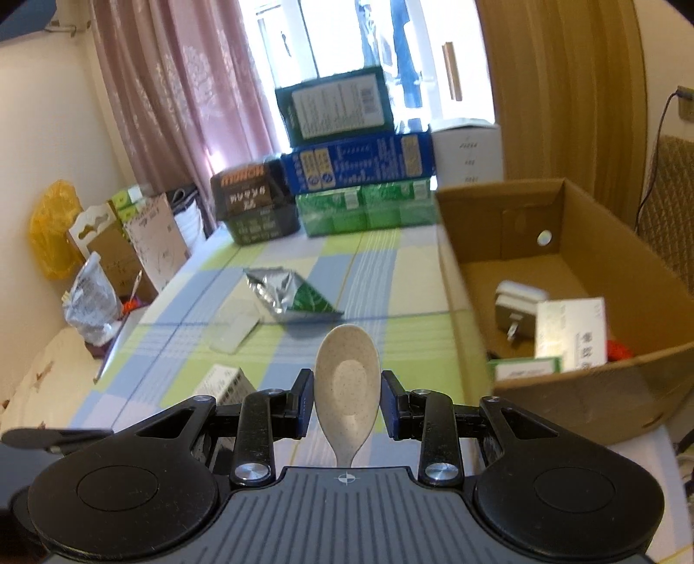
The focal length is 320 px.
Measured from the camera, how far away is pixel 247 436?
70mm

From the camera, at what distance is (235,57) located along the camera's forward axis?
1.19 metres

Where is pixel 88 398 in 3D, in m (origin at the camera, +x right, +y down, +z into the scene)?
(-0.440, 0.167, 0.408)

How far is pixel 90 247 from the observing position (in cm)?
107.1

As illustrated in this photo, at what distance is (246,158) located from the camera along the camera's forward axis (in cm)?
155.6

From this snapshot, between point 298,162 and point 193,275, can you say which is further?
point 193,275

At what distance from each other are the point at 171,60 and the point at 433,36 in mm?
1303

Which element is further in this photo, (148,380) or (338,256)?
(338,256)

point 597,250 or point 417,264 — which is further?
point 417,264

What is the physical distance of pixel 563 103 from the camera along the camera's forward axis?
54.0cm

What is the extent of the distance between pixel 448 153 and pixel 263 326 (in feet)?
1.43

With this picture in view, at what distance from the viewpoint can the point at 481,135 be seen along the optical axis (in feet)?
1.61

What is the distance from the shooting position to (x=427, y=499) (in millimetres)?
50

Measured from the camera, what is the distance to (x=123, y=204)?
4.155 ft

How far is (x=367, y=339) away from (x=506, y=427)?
0.270 ft

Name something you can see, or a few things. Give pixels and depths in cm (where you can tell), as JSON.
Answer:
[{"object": "white carton", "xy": [568, 329], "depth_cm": 25.1}, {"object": "white plug", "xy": [515, 313], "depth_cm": 31.2}, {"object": "cream speckled spoon", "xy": [347, 382], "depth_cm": 14.3}, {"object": "green-edged carton", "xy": [525, 369]}]

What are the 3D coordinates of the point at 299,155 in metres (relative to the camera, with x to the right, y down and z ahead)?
(-0.085, -0.270, 0.561)

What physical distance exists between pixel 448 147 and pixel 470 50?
0.41m
